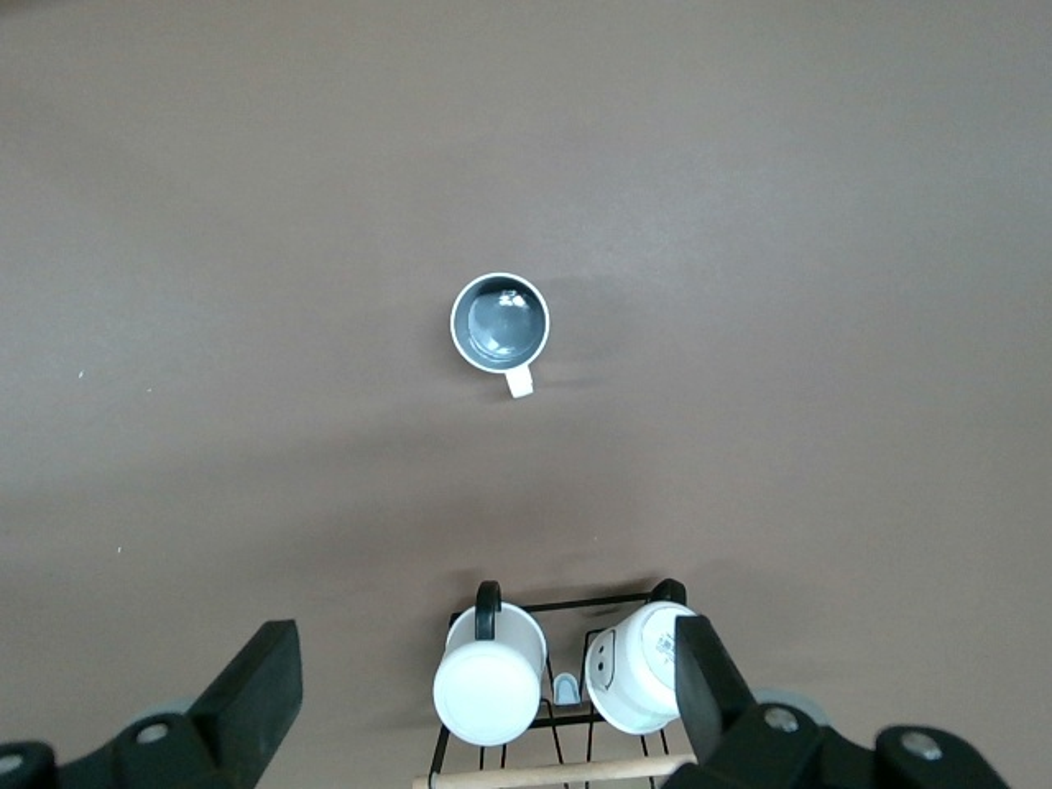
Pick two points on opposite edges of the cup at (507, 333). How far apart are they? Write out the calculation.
Physical size ≈ 9.1 cm
Endpoints: (451, 317), (544, 344)
Apparent size = √((544 - 451)² + (344 - 317)²) = 97 px
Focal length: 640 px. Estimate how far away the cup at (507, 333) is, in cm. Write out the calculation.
Distance from the camera = focal length × physical size / apparent size = 640 × 9.1 / 97 = 60.0 cm
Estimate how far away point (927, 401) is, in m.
0.620
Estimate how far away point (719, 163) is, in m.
0.597
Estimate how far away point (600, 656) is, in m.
0.555
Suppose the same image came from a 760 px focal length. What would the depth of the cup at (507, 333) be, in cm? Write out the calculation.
Distance from the camera = focal length × physical size / apparent size = 760 × 9.1 / 97 = 71.3 cm
